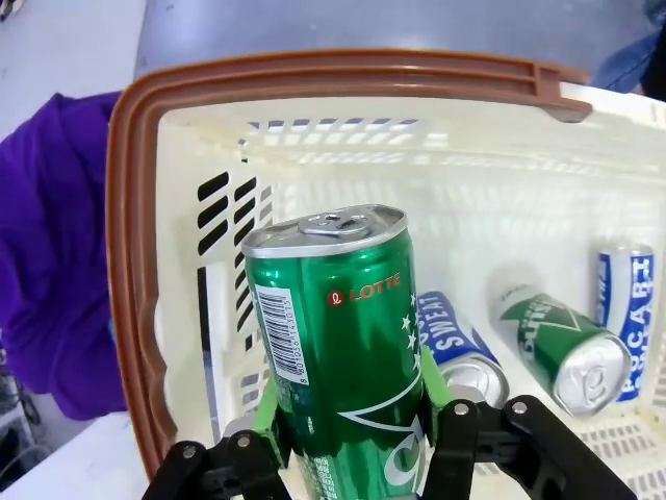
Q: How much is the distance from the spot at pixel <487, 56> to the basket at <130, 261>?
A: ~0.128 m
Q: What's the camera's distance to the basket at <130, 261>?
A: Close to 0.112 m.
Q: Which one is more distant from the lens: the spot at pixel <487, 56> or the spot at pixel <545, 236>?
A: Farther: the spot at pixel <545, 236>
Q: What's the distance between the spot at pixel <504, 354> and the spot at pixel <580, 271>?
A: My estimate is 0.100 m.
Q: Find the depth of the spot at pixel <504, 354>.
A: Close to 0.298 m.
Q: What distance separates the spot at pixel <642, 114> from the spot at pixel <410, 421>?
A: Roughly 0.132 m.
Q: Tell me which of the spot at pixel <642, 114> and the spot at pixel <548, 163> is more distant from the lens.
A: My answer is the spot at pixel <548, 163>.
